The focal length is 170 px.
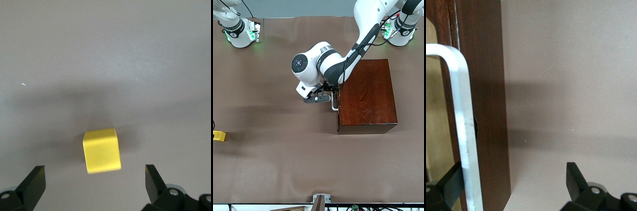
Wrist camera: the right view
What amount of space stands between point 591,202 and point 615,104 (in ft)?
0.571

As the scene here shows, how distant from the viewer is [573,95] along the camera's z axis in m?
0.250

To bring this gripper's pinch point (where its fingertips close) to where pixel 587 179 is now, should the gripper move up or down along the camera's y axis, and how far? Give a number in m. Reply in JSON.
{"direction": "down", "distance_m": 0.056}

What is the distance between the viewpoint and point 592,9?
0.218 meters

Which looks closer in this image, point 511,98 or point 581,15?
point 581,15

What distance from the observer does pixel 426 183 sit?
4.89 inches

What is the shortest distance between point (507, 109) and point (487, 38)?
117mm

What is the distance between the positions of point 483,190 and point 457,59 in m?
0.169

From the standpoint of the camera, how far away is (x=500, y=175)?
26.3 centimetres

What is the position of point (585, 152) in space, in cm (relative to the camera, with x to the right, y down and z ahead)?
(8.4, 7.3, 26.4)

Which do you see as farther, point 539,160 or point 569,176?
point 539,160

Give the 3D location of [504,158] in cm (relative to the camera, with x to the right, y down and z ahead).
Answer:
(-4.5, 8.8, 28.1)

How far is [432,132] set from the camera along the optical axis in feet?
0.425

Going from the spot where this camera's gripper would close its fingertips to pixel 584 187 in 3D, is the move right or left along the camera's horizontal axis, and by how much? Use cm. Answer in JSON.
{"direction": "right", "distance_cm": 4.9}

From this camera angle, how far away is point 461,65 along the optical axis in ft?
0.379

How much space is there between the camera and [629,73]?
0.224 metres

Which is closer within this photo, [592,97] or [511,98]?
[592,97]

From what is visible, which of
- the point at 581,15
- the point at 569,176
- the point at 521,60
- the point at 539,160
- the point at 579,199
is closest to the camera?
the point at 579,199

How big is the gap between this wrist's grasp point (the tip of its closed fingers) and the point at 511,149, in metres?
0.138

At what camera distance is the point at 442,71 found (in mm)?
138

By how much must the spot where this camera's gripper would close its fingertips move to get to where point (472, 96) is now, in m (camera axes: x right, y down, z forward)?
(-0.048, -0.073, 0.016)

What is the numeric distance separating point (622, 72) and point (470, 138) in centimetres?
20.5

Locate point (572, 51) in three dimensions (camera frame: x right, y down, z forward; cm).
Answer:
(5.6, -7.4, 23.6)

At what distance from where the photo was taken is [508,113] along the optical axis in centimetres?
28.4

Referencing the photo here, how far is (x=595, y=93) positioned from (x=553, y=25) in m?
0.110

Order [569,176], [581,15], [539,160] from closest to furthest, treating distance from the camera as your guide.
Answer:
1. [569,176]
2. [581,15]
3. [539,160]

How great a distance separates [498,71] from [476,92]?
2.73 inches
